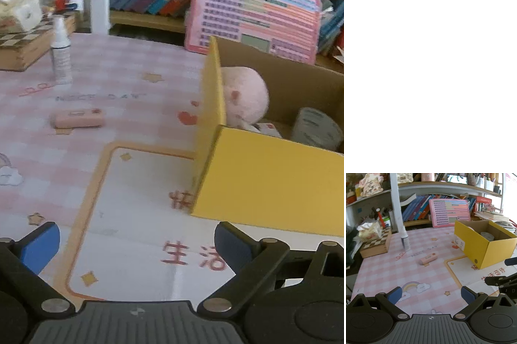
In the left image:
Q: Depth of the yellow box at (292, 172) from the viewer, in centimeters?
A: The yellow box at (292, 172) sits about 22.0 cm away.
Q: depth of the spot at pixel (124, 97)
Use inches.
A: I'd estimate 16.3 in.
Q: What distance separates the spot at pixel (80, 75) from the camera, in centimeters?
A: Estimated at 44.8 cm.
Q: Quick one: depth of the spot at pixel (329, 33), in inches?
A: Depth: 23.1 in.
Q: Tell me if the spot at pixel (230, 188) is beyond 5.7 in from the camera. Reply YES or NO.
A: YES.
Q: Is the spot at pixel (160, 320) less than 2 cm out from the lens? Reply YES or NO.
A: NO.
